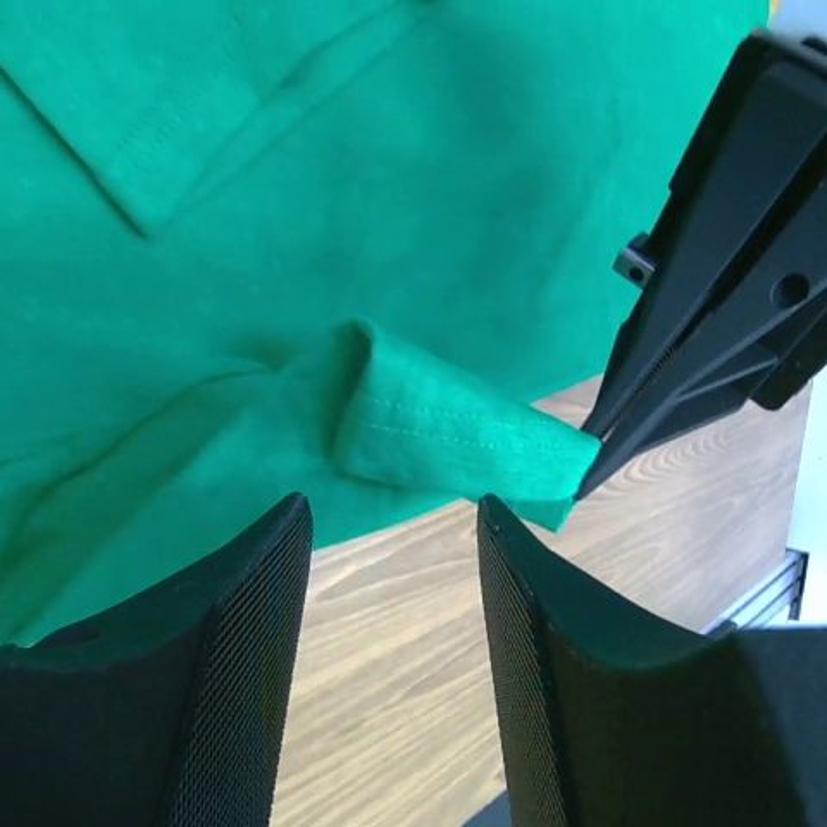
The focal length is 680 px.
The fingertips would draw level with the green t-shirt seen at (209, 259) after a forward move of 10 cm.
To line the gripper up with the green t-shirt, it needs to move 6 cm to the left.
